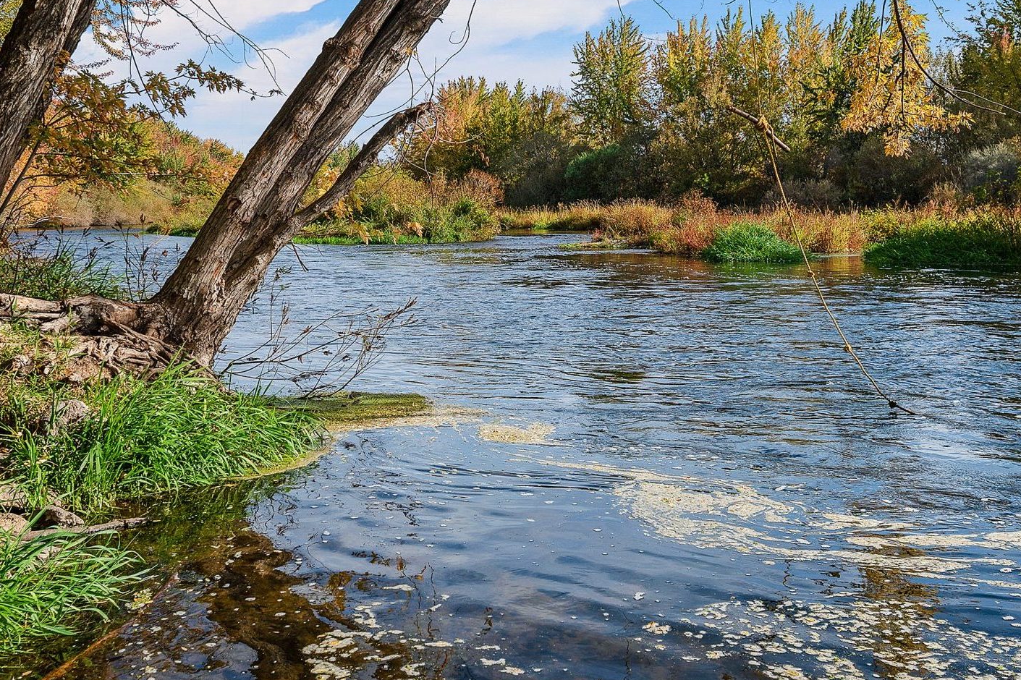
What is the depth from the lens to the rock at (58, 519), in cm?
466.0
